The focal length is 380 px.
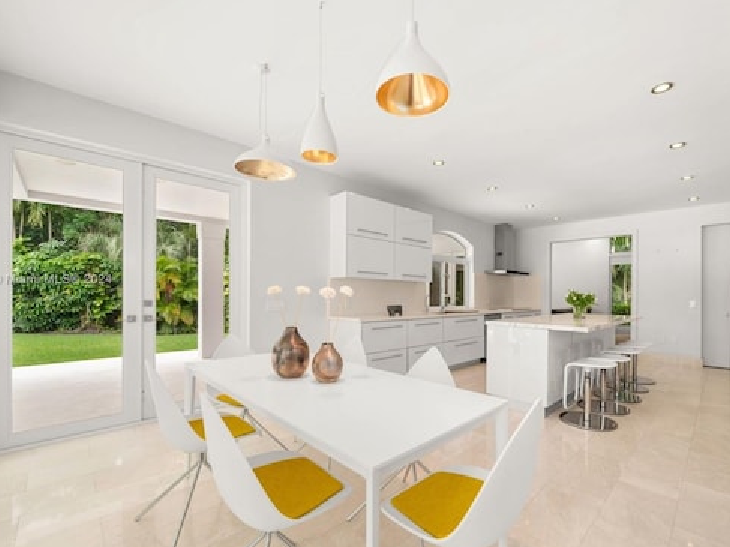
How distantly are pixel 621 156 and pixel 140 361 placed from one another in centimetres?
483

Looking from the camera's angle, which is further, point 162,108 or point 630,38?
point 162,108

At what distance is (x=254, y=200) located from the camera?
3.88 m

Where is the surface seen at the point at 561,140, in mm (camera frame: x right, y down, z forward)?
(1794, -1209, 3317)

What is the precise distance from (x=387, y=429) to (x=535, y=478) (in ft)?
4.91

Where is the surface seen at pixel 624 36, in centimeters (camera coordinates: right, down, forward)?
(140, -127, 194)

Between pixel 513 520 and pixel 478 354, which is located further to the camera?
pixel 478 354

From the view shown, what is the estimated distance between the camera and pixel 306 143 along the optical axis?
193cm

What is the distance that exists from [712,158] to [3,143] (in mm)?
5979

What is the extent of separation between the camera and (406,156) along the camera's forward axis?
3971mm

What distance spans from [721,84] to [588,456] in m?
2.62

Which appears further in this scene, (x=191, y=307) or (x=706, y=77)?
(x=191, y=307)

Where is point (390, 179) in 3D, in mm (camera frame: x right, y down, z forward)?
(346, -1169, 4737)

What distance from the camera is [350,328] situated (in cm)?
433

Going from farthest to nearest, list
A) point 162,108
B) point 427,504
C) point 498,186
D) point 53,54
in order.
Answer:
point 498,186 > point 162,108 > point 53,54 > point 427,504

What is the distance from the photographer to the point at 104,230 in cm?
320

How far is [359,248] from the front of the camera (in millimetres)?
4477

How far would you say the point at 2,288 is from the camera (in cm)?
281

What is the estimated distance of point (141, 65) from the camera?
2.57m

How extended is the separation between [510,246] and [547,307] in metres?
1.42

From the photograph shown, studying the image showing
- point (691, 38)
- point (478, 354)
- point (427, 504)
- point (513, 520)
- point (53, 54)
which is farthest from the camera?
point (478, 354)

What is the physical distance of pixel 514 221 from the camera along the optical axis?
6.96 meters

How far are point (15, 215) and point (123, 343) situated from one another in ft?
3.72
